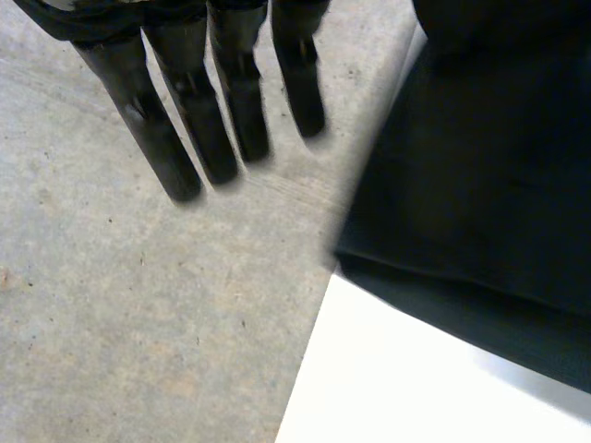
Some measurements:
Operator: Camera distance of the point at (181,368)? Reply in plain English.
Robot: It's about 49 centimeters away.
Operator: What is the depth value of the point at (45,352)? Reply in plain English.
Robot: Estimated at 45 centimeters.
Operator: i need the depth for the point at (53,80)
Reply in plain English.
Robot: Around 48 centimeters.
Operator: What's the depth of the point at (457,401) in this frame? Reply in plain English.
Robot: 22 centimeters or so.
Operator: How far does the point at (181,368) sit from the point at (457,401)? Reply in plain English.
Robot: approx 38 centimeters
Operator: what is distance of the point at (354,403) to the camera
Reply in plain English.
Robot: Somewhere near 34 centimeters.
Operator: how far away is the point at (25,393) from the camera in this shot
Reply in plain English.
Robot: Approximately 45 centimeters.
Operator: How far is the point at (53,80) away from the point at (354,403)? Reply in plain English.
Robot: Best guess: 54 centimeters.
